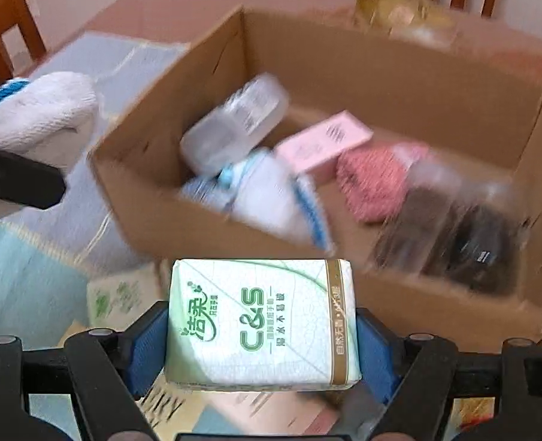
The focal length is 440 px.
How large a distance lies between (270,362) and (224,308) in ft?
0.07

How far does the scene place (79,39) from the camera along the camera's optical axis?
54.4 cm

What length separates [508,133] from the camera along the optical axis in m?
0.34

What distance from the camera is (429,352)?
8.6 cm

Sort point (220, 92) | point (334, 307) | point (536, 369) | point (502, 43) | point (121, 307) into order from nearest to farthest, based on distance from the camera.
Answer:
point (536, 369), point (334, 307), point (121, 307), point (220, 92), point (502, 43)

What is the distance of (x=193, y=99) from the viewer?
34.2 cm

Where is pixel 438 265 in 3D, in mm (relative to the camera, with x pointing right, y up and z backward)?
(109, -30, -274)

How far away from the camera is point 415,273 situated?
268mm

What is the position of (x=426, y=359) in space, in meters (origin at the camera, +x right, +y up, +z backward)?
(0.032, -0.028, -0.084)

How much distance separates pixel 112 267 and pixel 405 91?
0.919 ft

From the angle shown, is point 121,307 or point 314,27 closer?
point 121,307

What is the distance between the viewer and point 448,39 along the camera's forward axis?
456mm

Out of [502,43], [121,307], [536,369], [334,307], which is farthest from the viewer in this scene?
[502,43]

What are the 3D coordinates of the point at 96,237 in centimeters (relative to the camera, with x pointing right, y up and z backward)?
(-14.1, -1.4, -34.3)

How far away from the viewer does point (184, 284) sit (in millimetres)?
127

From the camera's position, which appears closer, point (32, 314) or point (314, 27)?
point (32, 314)

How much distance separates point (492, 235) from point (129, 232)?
256 mm

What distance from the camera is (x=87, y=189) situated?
0.37m

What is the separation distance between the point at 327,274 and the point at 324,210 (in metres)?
0.23

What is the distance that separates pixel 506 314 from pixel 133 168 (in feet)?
0.81

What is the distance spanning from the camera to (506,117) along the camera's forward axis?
0.33 meters

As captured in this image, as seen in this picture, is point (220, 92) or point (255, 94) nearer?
point (255, 94)

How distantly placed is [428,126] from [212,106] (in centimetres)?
19.2
